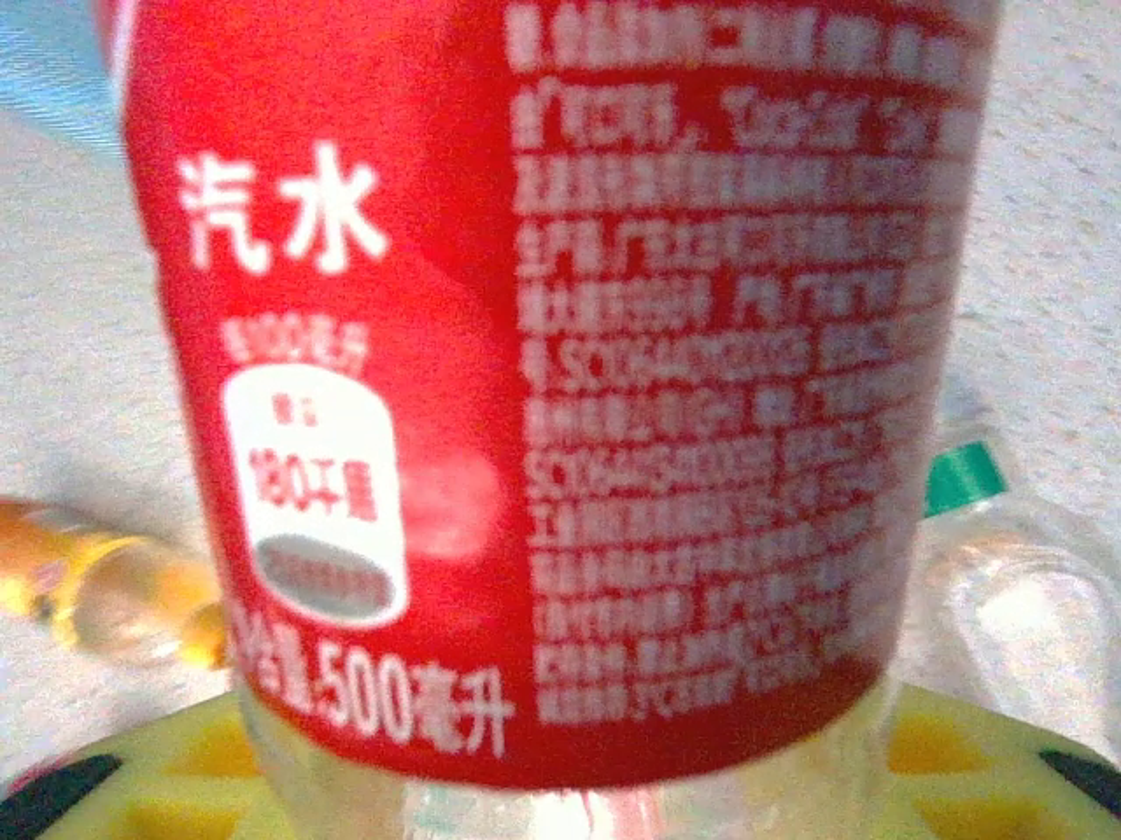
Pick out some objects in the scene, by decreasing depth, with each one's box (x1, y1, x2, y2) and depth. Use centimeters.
clear plastic bottle: [0, 499, 224, 668]; 35.4 cm
clear plastic bottle: [899, 392, 1121, 761]; 21.7 cm

